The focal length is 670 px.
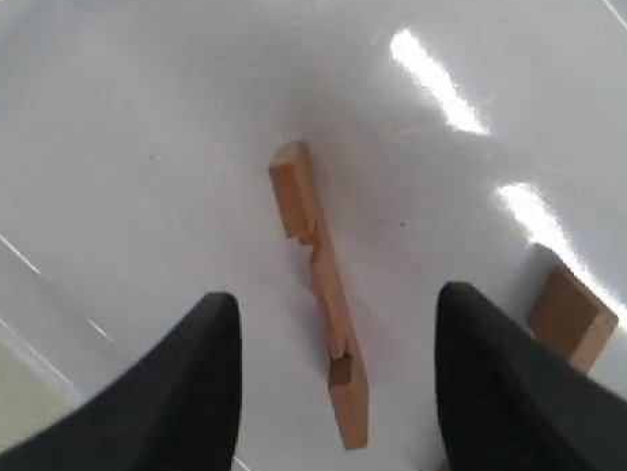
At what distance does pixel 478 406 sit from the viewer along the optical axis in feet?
0.31

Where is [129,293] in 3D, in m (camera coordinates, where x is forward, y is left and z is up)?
(0.188, 0.051, -0.016)

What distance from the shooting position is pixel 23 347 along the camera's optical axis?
19.0 cm

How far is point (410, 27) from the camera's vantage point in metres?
0.16

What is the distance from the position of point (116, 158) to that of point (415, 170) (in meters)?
0.08

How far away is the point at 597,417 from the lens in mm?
75

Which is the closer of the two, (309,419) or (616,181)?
(616,181)

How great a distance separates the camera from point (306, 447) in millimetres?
201

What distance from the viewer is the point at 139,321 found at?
0.19 meters

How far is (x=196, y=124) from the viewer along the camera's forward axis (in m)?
0.17

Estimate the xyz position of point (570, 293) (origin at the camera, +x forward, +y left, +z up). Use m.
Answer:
(0.172, -0.065, -0.014)

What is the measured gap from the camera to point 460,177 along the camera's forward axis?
0.572 ft

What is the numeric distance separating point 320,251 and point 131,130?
0.06 meters

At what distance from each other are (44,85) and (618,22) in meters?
0.14

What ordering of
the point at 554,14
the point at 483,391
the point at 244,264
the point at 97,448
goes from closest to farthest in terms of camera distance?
the point at 97,448 → the point at 483,391 → the point at 554,14 → the point at 244,264

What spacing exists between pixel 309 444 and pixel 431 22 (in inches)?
4.85

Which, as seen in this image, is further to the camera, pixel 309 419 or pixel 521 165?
pixel 309 419

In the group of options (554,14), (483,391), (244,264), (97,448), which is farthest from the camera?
(244,264)

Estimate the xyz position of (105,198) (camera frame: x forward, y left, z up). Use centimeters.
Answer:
(18.0, 5.6, 1.0)

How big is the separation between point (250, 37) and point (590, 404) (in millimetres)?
120

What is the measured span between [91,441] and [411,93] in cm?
12.2

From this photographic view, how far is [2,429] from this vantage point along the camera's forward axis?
0.21 m

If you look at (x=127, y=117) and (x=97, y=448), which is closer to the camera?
(x=97, y=448)
